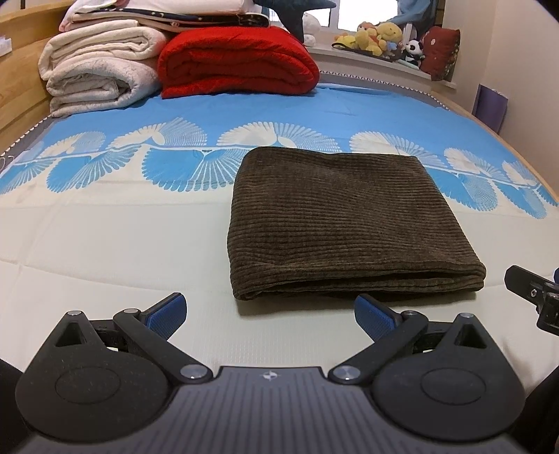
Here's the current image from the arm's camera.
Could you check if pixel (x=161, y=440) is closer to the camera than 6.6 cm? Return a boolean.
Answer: True
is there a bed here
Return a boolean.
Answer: True
